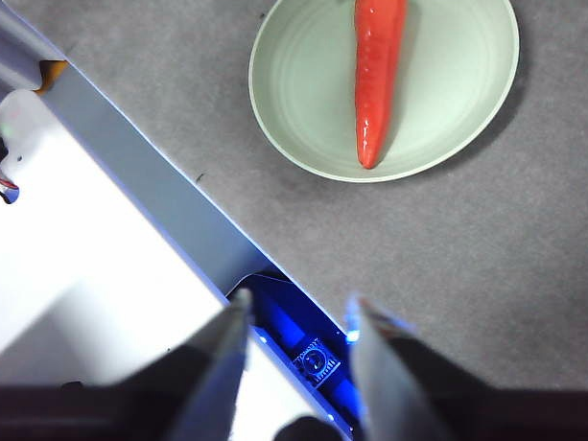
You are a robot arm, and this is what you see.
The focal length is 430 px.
[request] How far off is the plate at pixel (437, 97) from the point at (350, 156)? Report lengths in mm.
[reply] About 77 mm
[request] Report the depth value at the plate at pixel (437, 97). Report lengths in mm.
[reply] About 321 mm
[request] I need to know if the point at (350, 156) is closer than 100 mm to the camera.
[reply] No
